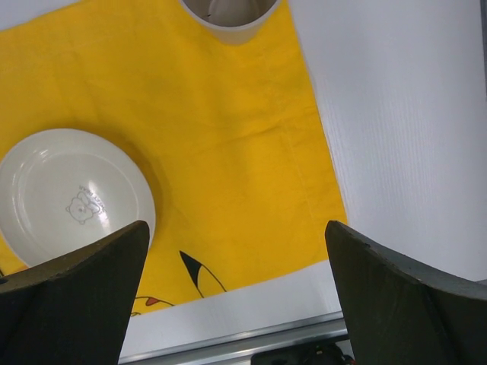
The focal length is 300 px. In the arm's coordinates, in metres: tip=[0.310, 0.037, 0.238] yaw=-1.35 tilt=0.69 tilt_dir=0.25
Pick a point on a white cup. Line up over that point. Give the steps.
White cup: pixel (228, 15)
Spot straight below the gripper: (242, 168)
Gap right in the image ≈ -0.018 m
Gap up in the image ≈ 0.172 m
Image right, in the arm's axes = (cos(yaw), sin(yaw)) = (cos(-1.35), sin(-1.35)) = (0.219, -0.976)
Image up, in the arm's axes = (-sin(yaw), cos(yaw)) = (0.976, 0.219)
Move = gap right × image right + gap up × image up = -0.018 × (0.219, -0.976) + 0.172 × (0.976, 0.219) = (0.164, 0.055) m
New position = tip + move = (0.310, 0.037) + (0.164, 0.055) = (0.474, 0.092) m
Distance to move = √(0.164² + 0.055²) = 0.173 m
Already lined up (within 0.02 m)? 0.173 ≥ 0.02, so no
